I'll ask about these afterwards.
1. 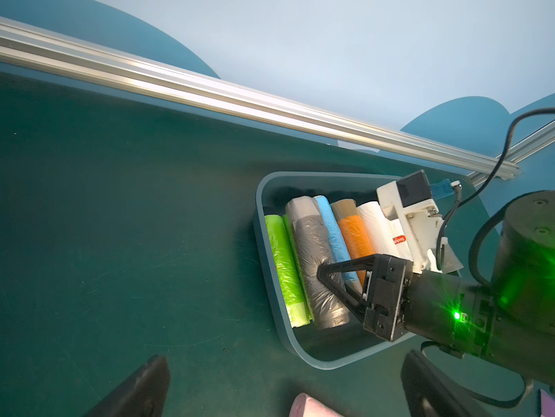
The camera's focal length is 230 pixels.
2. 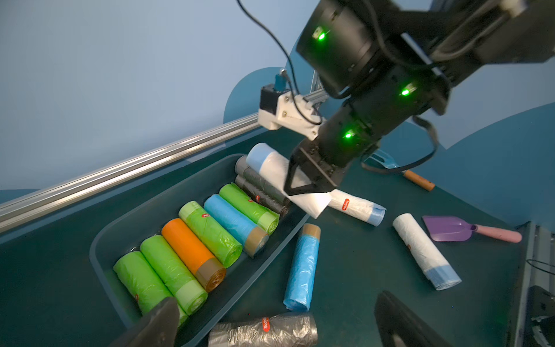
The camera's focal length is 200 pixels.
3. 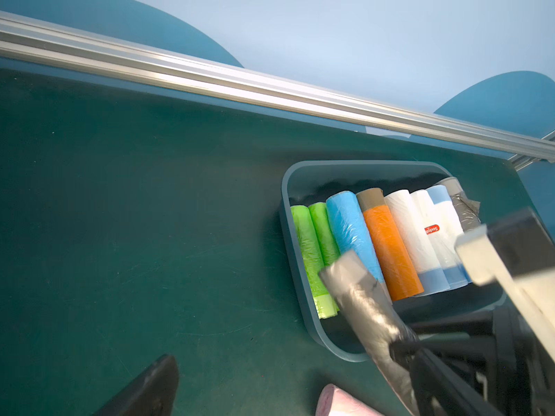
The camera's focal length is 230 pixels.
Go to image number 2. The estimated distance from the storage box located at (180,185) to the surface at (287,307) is 11.7 in.
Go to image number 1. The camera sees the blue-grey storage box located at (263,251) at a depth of 11.3 in.
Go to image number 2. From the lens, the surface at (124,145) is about 17.0 in away.
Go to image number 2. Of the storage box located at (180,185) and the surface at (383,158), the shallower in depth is the storage box located at (180,185).
